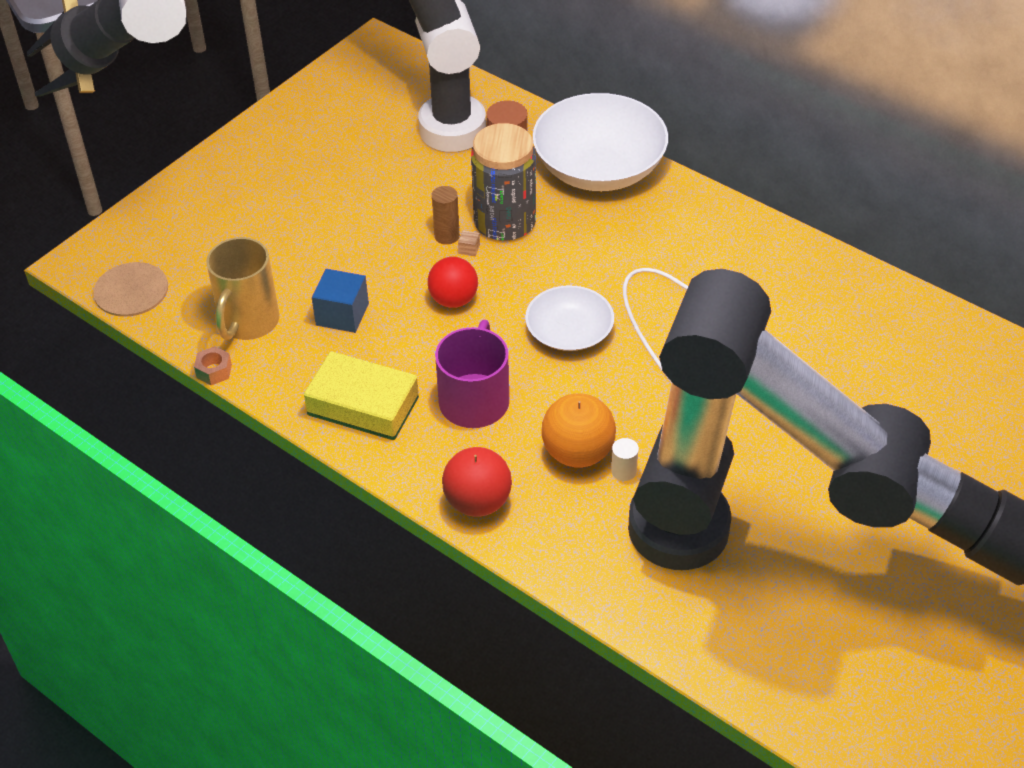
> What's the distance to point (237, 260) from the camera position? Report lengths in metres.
1.91 metres.
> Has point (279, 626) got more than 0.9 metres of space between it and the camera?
Yep.
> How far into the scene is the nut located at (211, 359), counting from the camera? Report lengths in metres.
1.88 metres.
